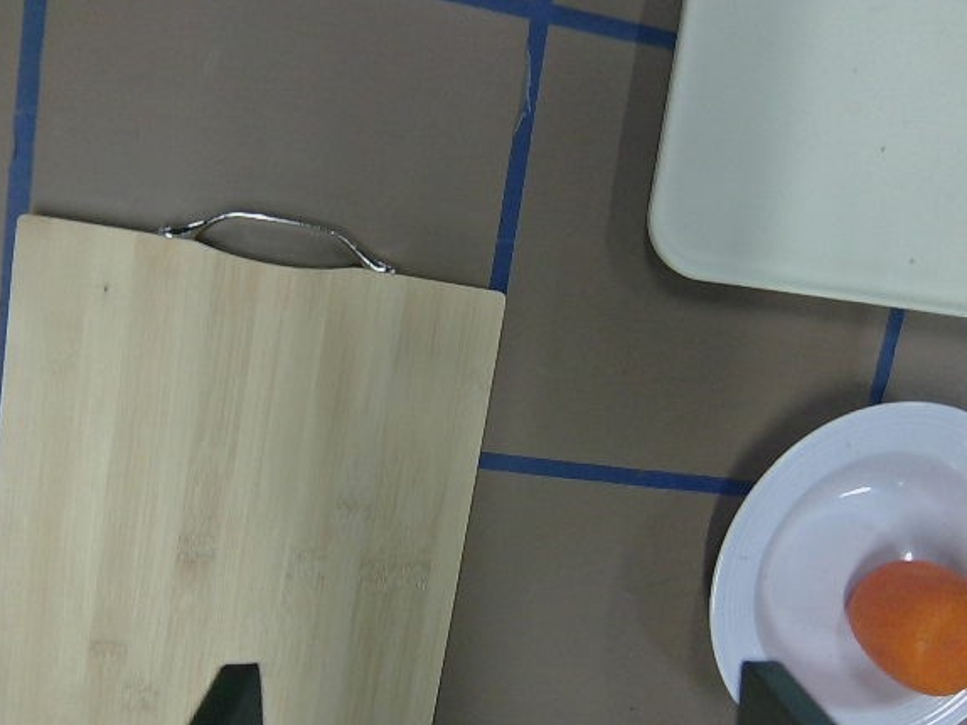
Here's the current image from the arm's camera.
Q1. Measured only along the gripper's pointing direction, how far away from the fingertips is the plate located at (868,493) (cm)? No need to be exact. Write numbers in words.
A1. Thirty centimetres.

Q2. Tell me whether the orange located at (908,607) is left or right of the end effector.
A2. Right.

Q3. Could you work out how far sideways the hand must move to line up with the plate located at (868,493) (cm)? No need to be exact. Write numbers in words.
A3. Right by twenty-five centimetres.

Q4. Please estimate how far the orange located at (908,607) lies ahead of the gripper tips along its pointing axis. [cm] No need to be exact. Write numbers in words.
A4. Twenty-seven centimetres.

